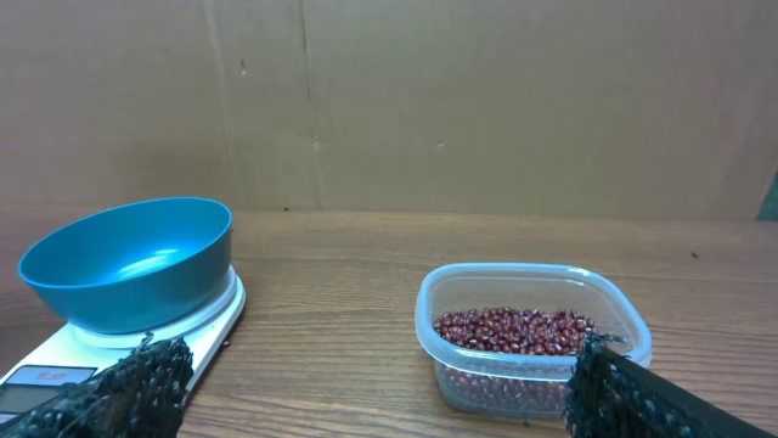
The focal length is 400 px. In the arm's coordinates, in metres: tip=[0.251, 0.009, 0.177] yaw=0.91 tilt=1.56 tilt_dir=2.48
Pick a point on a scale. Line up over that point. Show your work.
Scale: at (50, 364)
Where the gripper would land: below the image
Offset right in the image: about -0.281 m
Offset up in the image: about 0.168 m
Image right, in the arm's axes = (cos(yaw), sin(yaw)) = (cos(0.91), sin(0.91)) = (0.614, 0.790)
Image up, in the arm's axes = (-sin(yaw), cos(yaw)) = (-0.790, 0.614)
Move = offset right * image right + offset up * image up = -0.281 * (0.614, 0.790) + 0.168 * (-0.790, 0.614) = (-0.305, -0.119) m
Target = tip + move = (0.251, 0.009) + (-0.305, -0.119) = (-0.054, -0.110) m
Distance to move = sqrt((-0.305)^2 + (-0.119)^2) = 0.327 m
Lined up before moving (within 0.02 m)? 0.327 >= 0.02, so no
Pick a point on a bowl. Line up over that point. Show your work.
Bowl: at (128, 263)
Where the gripper would land: below the image
Offset right in the image: about -0.274 m
Offset up in the image: about 0.278 m
Image right, in the arm's axes = (cos(yaw), sin(yaw)) = (cos(0.91), sin(0.91)) = (0.614, 0.790)
Image up, in the arm's axes = (-sin(yaw), cos(yaw)) = (-0.790, 0.614)
Move = offset right * image right + offset up * image up = -0.274 * (0.614, 0.790) + 0.278 * (-0.790, 0.614) = (-0.388, -0.046) m
Target = tip + move = (0.251, 0.009) + (-0.388, -0.046) = (-0.137, -0.037) m
Distance to move = sqrt((-0.388)^2 + (-0.046)^2) = 0.391 m
Lined up before moving (within 0.02 m)? 0.391 >= 0.02, so no
